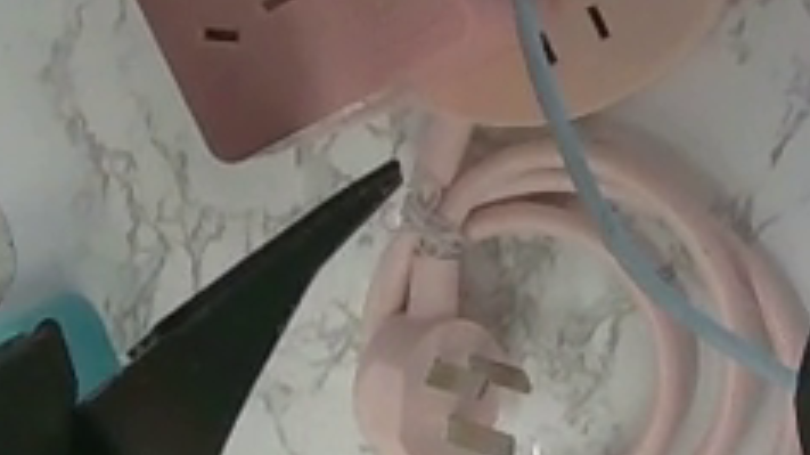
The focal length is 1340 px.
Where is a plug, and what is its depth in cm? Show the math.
Pixel: (435, 378)
Edge pixels: (361, 372), (497, 408)
Size in pixels = sqrt((497 - 361)**2 + (408 - 372)**2) = 141 px
Physical size ~ 3.5 cm
Distance = focal length * physical size / size in pixels = 1340 * 3.5 / 141 = 33.3 cm
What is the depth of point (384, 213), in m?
0.338
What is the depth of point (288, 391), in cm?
35.5
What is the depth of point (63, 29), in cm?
35.9
